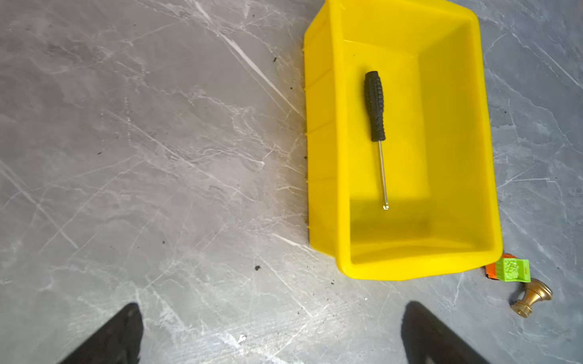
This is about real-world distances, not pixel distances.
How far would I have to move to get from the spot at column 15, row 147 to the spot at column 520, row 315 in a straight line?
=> Roughly 575 mm.
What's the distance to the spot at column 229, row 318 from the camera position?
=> Roughly 249 mm.
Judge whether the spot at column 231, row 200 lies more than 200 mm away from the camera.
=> Yep.
